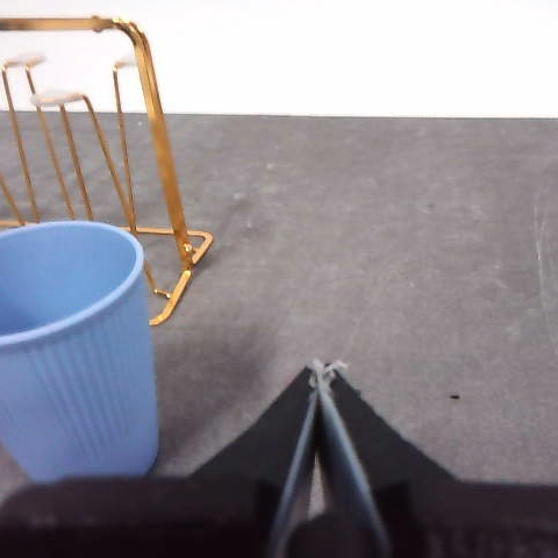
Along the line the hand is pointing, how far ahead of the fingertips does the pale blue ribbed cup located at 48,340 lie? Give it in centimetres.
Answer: 4.0 centimetres
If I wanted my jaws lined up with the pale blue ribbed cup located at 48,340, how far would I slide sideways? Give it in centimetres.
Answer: left by 9.1 centimetres
